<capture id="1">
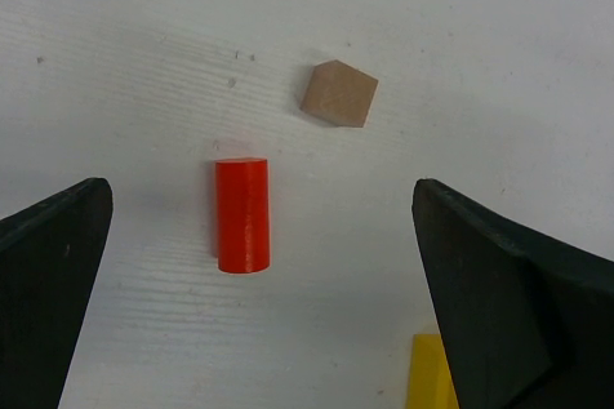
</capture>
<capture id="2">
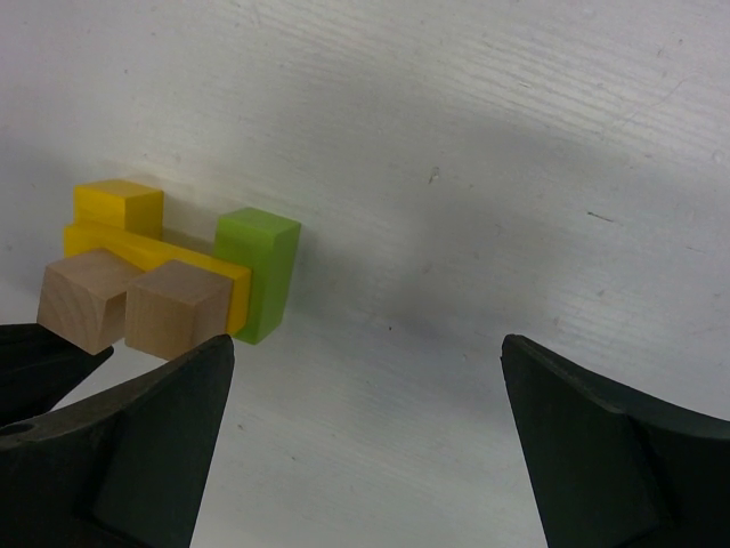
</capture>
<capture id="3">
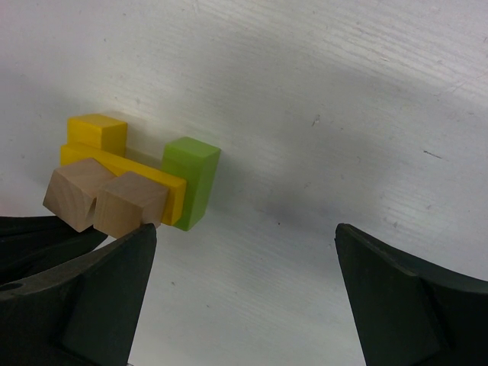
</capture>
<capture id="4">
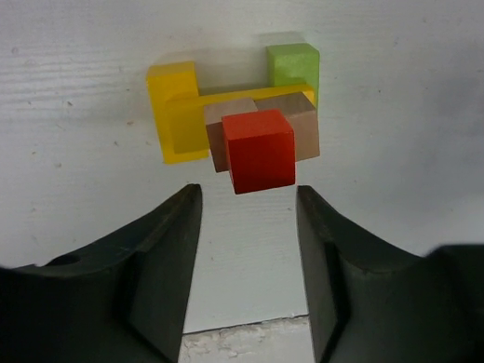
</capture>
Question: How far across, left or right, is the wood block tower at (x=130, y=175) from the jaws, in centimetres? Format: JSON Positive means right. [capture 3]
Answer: {"right_cm": -6.0}

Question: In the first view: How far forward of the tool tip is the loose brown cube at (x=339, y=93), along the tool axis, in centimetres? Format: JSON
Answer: {"result_cm": 8.9}

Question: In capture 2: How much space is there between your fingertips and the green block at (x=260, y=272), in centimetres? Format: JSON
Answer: {"result_cm": 5.2}

